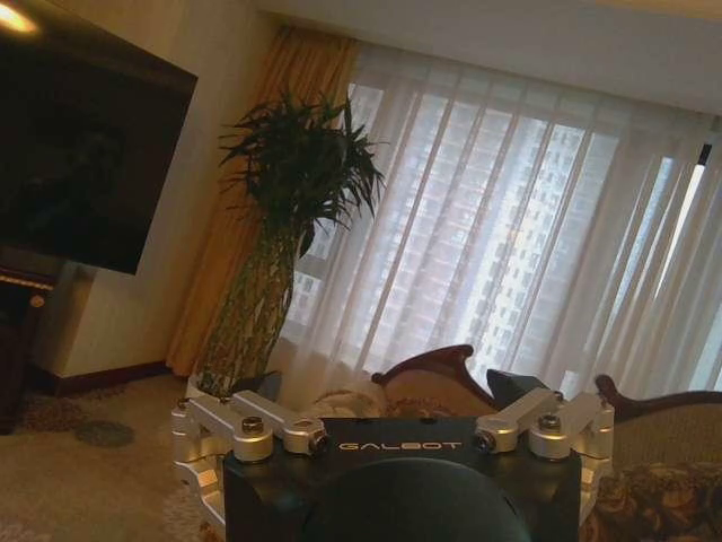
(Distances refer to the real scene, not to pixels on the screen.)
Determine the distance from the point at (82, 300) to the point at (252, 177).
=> Approx. 3.3 feet.
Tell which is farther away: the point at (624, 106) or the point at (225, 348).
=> The point at (624, 106).
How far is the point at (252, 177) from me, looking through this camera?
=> Approx. 6.4 feet.
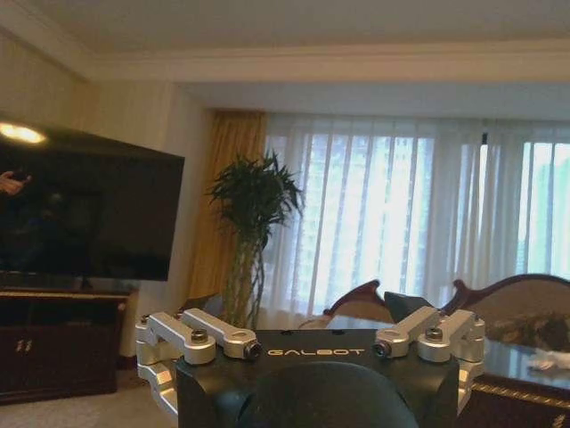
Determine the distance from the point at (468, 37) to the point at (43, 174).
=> Approx. 8.7 feet.
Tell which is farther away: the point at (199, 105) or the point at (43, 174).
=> The point at (199, 105).
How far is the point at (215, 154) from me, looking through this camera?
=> Approx. 10.8 feet.
